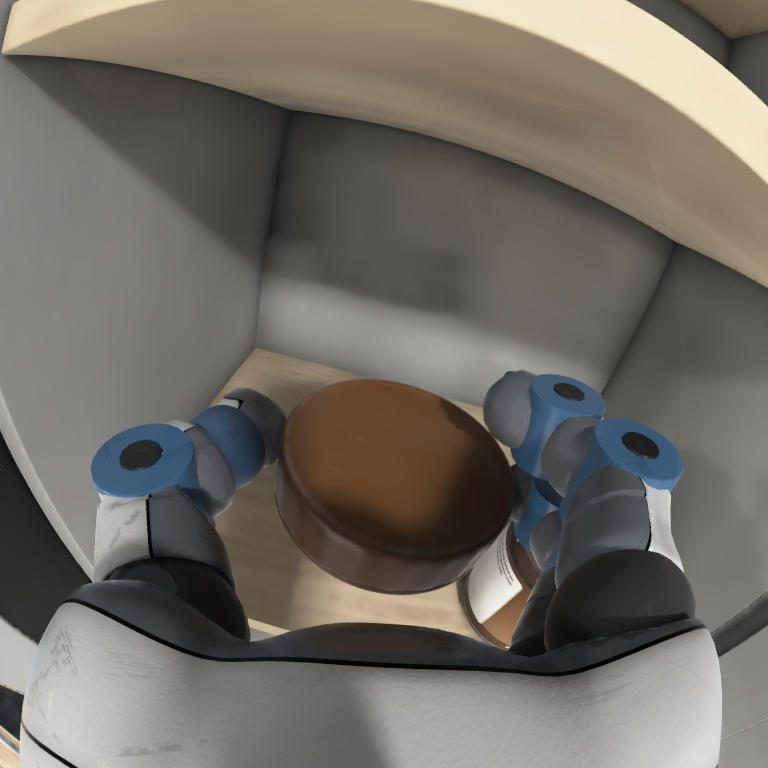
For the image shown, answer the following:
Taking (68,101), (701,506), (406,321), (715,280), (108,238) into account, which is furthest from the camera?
(406,321)

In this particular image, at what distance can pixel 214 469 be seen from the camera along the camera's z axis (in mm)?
81

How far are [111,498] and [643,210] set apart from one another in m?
0.315

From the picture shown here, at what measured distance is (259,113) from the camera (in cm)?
22.2

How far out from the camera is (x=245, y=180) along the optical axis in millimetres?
248

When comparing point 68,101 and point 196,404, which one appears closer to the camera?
point 68,101

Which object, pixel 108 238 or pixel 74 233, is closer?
pixel 74 233

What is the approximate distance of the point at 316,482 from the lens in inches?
3.54

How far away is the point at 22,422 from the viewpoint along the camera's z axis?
10.2 cm

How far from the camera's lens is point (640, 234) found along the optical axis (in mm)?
290

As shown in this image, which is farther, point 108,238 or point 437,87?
point 108,238

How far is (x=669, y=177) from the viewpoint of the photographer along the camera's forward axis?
9.1 cm

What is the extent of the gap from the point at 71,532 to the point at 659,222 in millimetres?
433

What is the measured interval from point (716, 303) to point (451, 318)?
0.830ft

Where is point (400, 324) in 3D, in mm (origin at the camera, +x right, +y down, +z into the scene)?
(16, -59, 374)

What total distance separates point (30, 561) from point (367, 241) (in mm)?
355

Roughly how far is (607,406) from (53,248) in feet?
1.532

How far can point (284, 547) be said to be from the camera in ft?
0.728

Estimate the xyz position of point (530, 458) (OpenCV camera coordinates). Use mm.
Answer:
(38, 19, 91)

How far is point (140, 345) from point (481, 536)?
0.199 meters

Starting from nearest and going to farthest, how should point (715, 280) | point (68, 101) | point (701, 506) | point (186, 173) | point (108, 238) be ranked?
1. point (68, 101)
2. point (108, 238)
3. point (186, 173)
4. point (701, 506)
5. point (715, 280)

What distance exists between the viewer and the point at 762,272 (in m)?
0.135

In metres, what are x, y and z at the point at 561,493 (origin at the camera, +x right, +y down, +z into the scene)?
(0.042, 0.026, 0.081)
